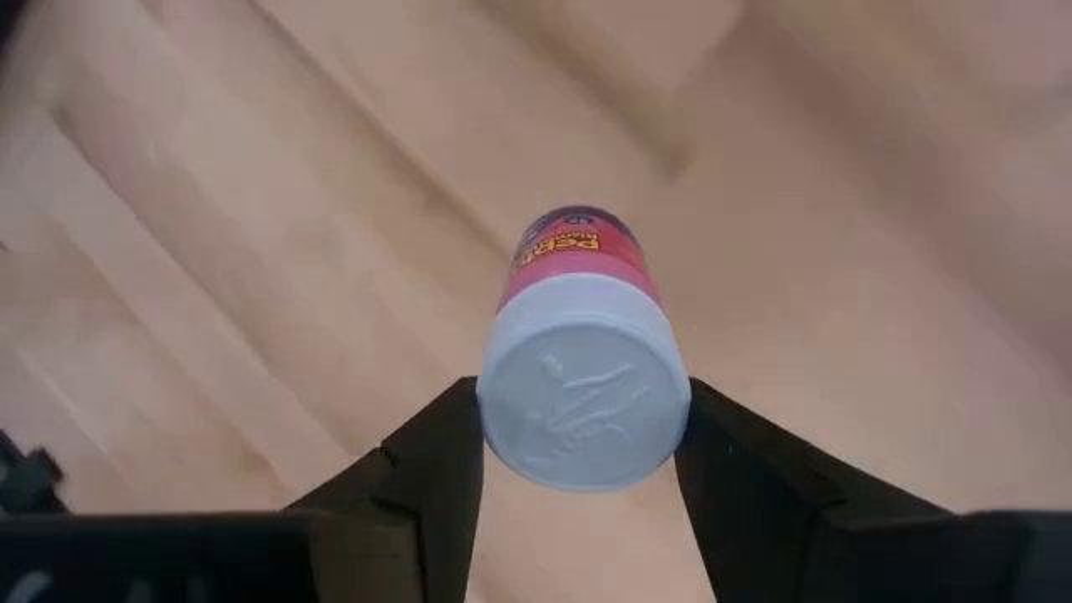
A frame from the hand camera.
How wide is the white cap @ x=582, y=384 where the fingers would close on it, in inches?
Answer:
1.4 in
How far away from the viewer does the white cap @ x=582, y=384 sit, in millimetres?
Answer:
90 mm
